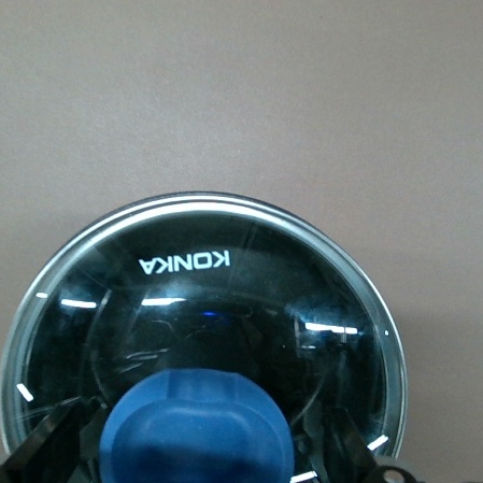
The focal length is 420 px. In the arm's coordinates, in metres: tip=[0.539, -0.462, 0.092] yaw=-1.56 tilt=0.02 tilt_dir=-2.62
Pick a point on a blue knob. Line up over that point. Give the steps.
Blue knob: at (196, 438)
Going straight down, the gripper lands at: (203, 415)
Error right in the image ≈ 0.000 m
Error up in the image ≈ 0.009 m (measured in the arm's xy plane; from this camera angle, the point appears below the landing spot)
Image right, in the arm's axes = (cos(yaw), sin(yaw)) = (cos(-1.56), sin(-1.56)) = (0.011, -1.000)
Image up, in the arm's axes = (-sin(yaw), cos(yaw)) = (1.000, 0.011)
Move = error right × image right + error up × image up = 0.000 × (0.011, -1.000) + 0.009 × (1.000, 0.011) = (0.009, 0.000) m
New position = tip + move = (0.539, -0.462) + (0.009, 0.000) = (0.548, -0.462) m
Length of the move = √(0.009² + 0.000²) = 0.009 m
Lined up already (within 0.02 m)? 0.009 < 0.02, so yes
